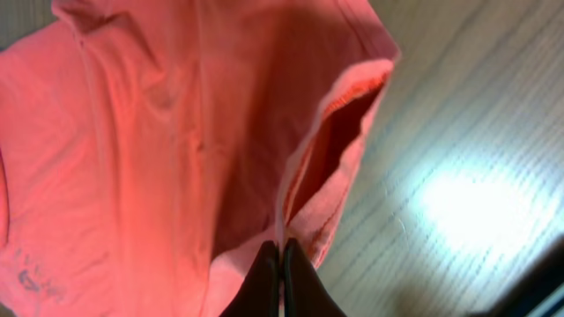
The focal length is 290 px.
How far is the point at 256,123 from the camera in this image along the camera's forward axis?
0.848ft

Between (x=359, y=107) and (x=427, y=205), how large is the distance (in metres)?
0.102

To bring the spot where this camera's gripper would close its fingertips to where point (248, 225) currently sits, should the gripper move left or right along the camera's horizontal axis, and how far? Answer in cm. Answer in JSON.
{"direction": "left", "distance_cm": 3.0}

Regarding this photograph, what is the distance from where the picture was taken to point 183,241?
0.314 meters

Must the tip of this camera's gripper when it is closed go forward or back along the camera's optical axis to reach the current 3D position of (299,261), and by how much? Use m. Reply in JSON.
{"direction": "back", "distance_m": 0.020}

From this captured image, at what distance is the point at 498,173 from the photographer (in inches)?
8.62

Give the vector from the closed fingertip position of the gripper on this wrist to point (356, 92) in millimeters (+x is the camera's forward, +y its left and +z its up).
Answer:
(127, -60, 85)

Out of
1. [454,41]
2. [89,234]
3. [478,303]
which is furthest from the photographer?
[89,234]

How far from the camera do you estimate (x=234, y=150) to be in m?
0.271

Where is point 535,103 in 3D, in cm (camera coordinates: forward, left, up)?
(19.9, -18.0, 3.8)

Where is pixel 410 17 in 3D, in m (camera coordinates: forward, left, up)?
(0.202, -0.093, 0.100)

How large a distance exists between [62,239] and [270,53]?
35.3 cm

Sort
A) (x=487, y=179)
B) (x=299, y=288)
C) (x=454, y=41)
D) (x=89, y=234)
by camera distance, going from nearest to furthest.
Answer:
1. (x=299, y=288)
2. (x=454, y=41)
3. (x=487, y=179)
4. (x=89, y=234)

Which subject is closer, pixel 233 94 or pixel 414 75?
pixel 414 75

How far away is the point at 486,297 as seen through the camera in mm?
252

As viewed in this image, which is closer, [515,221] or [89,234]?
[515,221]

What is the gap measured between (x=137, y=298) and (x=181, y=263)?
0.321ft

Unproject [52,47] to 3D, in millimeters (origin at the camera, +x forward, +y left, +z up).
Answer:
(280, 225, 109)

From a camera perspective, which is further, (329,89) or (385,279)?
(385,279)

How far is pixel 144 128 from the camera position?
0.924 feet

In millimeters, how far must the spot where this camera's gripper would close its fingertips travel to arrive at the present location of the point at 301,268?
25

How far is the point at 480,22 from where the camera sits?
0.632 feet

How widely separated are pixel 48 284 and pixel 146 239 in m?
0.205

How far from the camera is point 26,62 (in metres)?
0.292

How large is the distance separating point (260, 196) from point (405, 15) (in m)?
0.191

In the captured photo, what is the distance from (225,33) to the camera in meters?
0.237

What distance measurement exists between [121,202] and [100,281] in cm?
13.6
